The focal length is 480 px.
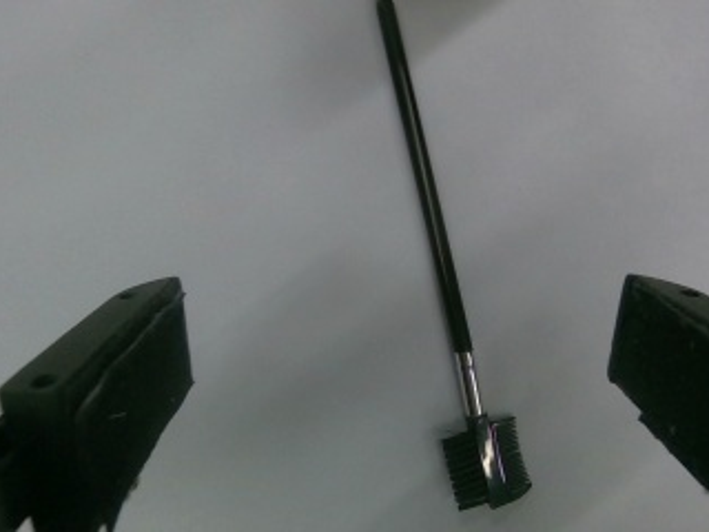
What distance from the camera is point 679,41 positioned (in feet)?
0.52

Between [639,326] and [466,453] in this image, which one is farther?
[466,453]

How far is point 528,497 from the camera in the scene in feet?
0.51

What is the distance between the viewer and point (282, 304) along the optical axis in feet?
0.49

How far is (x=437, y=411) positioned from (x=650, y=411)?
0.07 m

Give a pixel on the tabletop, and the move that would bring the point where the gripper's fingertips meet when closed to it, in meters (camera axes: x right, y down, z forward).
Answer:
(103, 142), offset (-0.087, -0.046, 0.035)

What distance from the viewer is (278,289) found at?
151 mm

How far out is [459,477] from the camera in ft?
0.49

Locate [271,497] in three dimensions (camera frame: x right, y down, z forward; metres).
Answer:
(-0.026, 0.073, 0.150)

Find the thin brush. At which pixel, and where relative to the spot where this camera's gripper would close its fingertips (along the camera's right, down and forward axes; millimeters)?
[435,238], offset (17, -16, 38)

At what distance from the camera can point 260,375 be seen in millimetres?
150

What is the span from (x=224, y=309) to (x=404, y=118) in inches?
3.25

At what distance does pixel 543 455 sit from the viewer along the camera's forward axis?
15.5 cm

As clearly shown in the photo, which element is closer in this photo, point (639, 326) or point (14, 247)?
point (639, 326)

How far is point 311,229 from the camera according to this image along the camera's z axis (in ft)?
0.50

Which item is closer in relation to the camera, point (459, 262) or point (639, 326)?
point (639, 326)

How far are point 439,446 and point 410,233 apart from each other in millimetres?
68

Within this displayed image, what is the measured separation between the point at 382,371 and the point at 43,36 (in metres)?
0.15

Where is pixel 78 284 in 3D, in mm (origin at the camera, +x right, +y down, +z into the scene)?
(-86, 6, 148)
